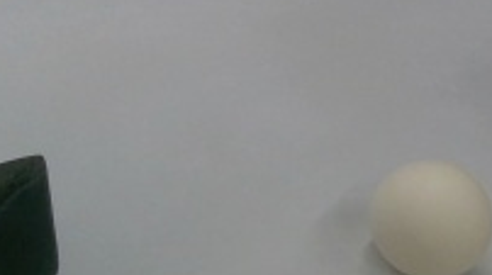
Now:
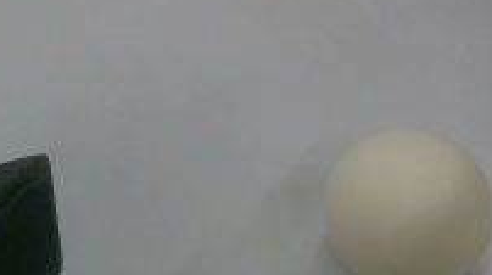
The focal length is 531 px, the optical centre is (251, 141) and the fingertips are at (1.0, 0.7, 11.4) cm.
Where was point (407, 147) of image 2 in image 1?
[432, 170]
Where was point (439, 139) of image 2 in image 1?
[455, 168]
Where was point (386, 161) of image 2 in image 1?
[416, 179]
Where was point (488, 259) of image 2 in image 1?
out of view
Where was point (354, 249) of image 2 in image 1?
[393, 242]
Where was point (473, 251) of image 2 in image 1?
[479, 248]
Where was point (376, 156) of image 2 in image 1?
[408, 175]
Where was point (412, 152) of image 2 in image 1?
[436, 173]
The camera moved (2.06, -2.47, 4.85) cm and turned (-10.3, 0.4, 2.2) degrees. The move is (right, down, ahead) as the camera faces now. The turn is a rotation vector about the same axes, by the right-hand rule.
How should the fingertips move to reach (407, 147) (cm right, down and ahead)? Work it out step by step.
Same point in image 1: (432, 170)
Lens distortion: small
With the camera's turn undone = (432, 170) rotated by (10.3, -0.4, -2.2) degrees = (428, 67)
Shift in y = 67 - 147 = -80 px
Pixels from centre = 67 - 141 = -74 px
Depth = (focal length · move down - pixels from centre · move ahead) / shift = (531 · (-2.47) - (-74) · 4.85) / (-80) = (-1311.57 - (-358.9)) / (-80) = -952.67 / (-80) = 11.9 cm
Right of the camera = (x - centre x) · depth / focal length = (407 - 251) · 11.9 / 531 = 3.5 cm
Down from the camera = (y - centre y) · depth / focal length = (147 - 141) · 11.9 / 531 = 0.1 cm
From the fingertips = (right, down, depth) - fingertips = (3.5, 0.1, 11.9) - (1.0, 0.7, 11.4) = (2.5, -0.6, 0.5) cm
Between the fingers? maybe
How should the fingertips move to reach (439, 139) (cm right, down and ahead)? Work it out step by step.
Same point in image 1: (455, 168)
Lens distortion: small
With the camera's turn undone = (455, 168) rotated by (10.3, -0.4, -2.2) degrees = (451, 64)
Shift in y = 64 - 139 = -75 px
Pixels from centre = 64 - 141 = -77 px
Depth = (focal length · move down - pixels from centre · move ahead) / shift = (531 · (-2.47) - (-77) · 4.85) / (-75) = (-1311.57 - (-373.45)) / (-75) = -938.12 / (-75) = 12.5 cm
Right of the camera = (x - centre x) · depth / focal length = (439 - 251) · 12.5 / 531 = 4.4 cm
Down from the camera = (y - centre y) · depth / focal length = (139 - 141) · 12.5 / 531 = 0.0 cm
From the fingertips = (right, down, depth) - fingertips = (4.4, 0.0, 12.5) - (1.0, 0.7, 11.4) = (3.4, -0.7, 1.1) cm
Between the fingers? maybe
